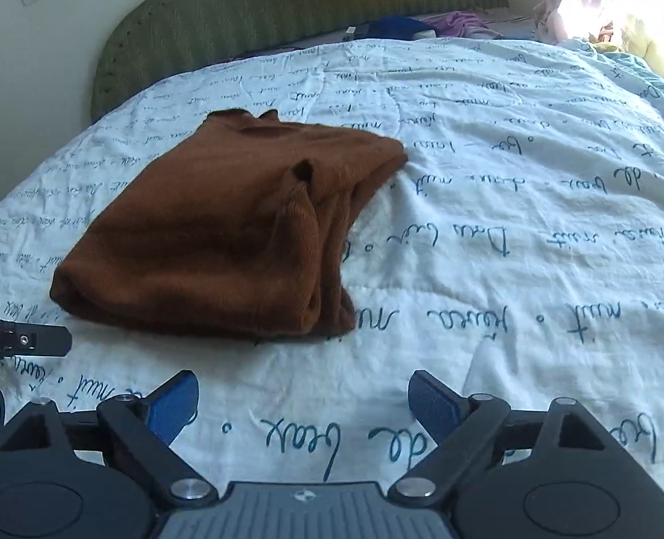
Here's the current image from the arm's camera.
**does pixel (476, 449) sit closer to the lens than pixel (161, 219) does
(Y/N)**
Y

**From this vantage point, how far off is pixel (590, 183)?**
9.8 inches

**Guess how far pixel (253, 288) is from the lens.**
7.3 inches

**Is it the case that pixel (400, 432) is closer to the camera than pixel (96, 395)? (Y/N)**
Y

